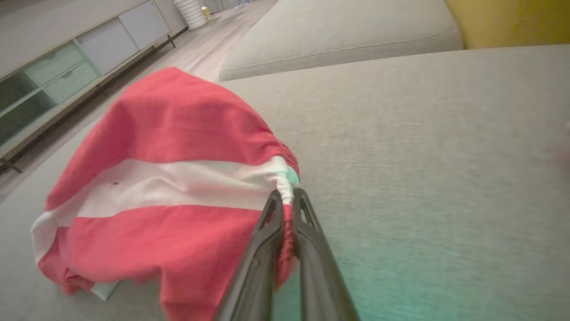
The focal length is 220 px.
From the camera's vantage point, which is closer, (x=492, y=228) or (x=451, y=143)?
(x=492, y=228)

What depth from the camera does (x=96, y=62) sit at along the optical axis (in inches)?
70.88

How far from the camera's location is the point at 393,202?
14.0 centimetres

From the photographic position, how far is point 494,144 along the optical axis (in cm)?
14.6

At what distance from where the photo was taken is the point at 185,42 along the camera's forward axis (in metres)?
2.556

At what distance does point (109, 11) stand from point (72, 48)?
72.7 centimetres

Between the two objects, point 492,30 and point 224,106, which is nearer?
point 224,106

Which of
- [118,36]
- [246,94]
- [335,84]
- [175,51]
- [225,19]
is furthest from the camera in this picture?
[225,19]

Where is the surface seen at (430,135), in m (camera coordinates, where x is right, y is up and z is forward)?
(0.111, 0.033, 0.166)

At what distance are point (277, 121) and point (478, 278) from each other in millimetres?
199

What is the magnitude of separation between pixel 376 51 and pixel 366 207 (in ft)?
1.304

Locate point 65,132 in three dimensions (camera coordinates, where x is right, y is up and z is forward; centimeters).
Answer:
(-174.4, 35.9, 166.7)

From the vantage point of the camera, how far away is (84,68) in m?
1.756

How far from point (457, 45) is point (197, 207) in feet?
1.730

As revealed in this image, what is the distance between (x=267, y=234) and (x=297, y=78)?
276 mm

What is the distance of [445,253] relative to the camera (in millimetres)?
115

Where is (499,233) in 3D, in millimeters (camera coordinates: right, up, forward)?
(115, -30, 113)

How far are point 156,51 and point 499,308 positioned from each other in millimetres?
3410

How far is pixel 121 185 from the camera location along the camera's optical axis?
6.66 inches

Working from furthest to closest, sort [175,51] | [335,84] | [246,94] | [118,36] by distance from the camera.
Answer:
[175,51], [118,36], [246,94], [335,84]

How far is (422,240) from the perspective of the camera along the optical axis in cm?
12.2

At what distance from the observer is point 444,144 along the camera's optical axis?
157 millimetres

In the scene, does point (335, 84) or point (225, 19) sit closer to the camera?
point (335, 84)
